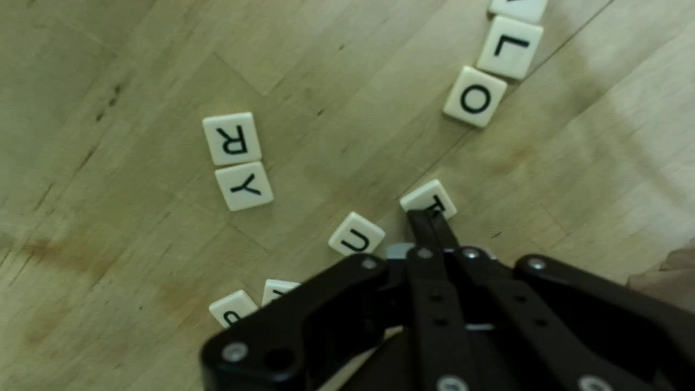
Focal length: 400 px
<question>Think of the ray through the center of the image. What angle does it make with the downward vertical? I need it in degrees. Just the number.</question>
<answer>25</answer>
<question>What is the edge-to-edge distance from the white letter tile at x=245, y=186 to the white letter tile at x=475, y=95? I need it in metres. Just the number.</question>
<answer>0.074</answer>
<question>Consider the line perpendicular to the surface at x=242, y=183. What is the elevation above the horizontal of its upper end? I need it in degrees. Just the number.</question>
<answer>88</answer>
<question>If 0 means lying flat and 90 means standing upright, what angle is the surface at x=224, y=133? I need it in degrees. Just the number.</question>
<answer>2</answer>
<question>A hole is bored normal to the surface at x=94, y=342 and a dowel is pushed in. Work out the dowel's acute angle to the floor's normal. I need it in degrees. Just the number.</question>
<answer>0</answer>
